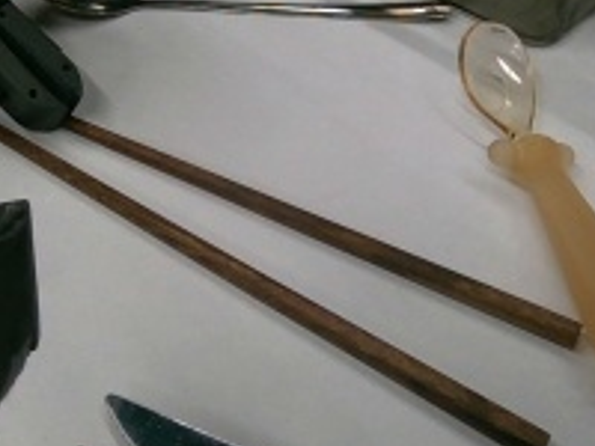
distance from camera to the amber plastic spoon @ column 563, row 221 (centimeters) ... 17.2
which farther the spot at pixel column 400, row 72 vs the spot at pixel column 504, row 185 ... spot at pixel column 400, row 72
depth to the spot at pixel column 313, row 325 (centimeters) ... 17.1
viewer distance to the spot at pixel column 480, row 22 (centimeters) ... 24.7
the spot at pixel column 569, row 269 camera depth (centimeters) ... 16.2
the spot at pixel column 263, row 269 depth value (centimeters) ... 18.4
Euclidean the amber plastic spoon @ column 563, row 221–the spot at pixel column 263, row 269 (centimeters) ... 8.1
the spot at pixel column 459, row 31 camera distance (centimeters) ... 24.5
